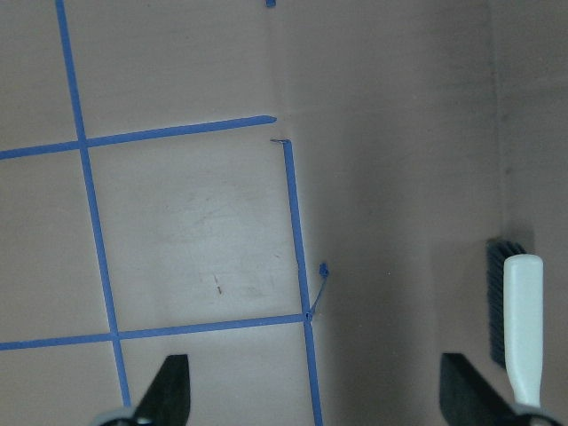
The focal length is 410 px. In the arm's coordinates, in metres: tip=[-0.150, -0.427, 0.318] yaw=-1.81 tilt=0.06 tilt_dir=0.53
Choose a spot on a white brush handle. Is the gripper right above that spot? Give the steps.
White brush handle: at (524, 268)
Going straight down, the gripper lands at: (311, 243)
Gap right in the image ~ 0.218 m
Gap up in the image ~ -0.022 m
Image right, in the arm's axes = (cos(yaw), sin(yaw)) = (cos(-1.81), sin(-1.81)) = (-0.237, -0.972)
Image up, in the arm's axes = (-sin(yaw), cos(yaw)) = (0.972, -0.237)
Move = gap right * image right + gap up * image up = 0.218 * (-0.237, -0.972) + (-0.022) * (0.972, -0.237) = (-0.073, -0.207) m
Target = tip + move = (-0.150, -0.427) + (-0.073, -0.207) = (-0.223, -0.634) m
Distance to move = sqrt((-0.073)**2 + (-0.207)**2) = 0.219 m
Lined up (within 0.02 m)? 0.219 >= 0.02, so no
